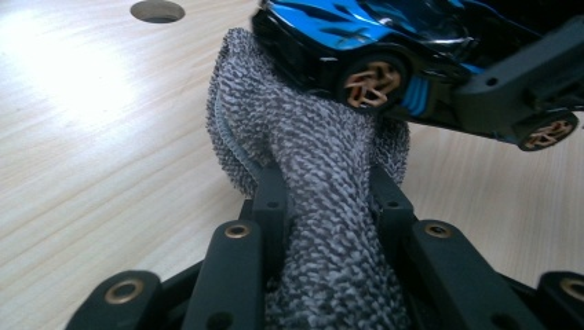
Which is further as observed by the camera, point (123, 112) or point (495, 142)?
point (495, 142)

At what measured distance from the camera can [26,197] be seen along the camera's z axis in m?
0.152

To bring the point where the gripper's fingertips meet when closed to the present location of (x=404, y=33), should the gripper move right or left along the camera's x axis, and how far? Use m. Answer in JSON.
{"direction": "right", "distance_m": 0.024}

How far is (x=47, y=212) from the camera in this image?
0.490 feet

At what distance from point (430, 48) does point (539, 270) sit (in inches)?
6.77

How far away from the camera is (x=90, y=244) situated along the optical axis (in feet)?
0.472

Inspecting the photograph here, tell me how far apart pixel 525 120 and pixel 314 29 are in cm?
9.1

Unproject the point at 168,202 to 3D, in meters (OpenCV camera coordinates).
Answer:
(-0.068, 0.021, 0.165)

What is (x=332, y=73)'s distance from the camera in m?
0.086

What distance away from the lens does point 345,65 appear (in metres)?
0.089

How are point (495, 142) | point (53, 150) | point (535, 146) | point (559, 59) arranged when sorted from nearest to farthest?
point (559, 59), point (535, 146), point (53, 150), point (495, 142)

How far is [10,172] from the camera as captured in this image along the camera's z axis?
159 millimetres

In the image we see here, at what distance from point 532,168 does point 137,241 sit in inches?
11.43

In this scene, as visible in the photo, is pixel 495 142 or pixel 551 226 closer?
pixel 551 226

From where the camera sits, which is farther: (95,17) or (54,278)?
(95,17)

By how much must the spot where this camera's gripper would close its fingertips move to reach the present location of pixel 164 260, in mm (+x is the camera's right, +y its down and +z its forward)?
(-72, 39, 32)

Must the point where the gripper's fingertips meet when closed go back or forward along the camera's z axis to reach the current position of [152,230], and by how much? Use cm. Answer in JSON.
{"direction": "forward", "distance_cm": 4.0}

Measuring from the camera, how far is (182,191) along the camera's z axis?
17.1 cm

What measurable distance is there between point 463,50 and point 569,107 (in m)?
0.052

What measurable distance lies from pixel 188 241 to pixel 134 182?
0.161 feet

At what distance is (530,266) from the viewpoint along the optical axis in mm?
182

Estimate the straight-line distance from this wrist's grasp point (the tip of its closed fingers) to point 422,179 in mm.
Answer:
128

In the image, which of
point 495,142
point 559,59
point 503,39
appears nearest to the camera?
point 559,59

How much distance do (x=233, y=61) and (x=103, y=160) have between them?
0.120m

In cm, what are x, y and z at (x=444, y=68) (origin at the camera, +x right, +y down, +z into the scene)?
(4.7, -3.0, 9.2)

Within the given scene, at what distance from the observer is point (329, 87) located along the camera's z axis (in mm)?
89

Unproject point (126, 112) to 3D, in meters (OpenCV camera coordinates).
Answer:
(-0.112, -0.036, 0.201)
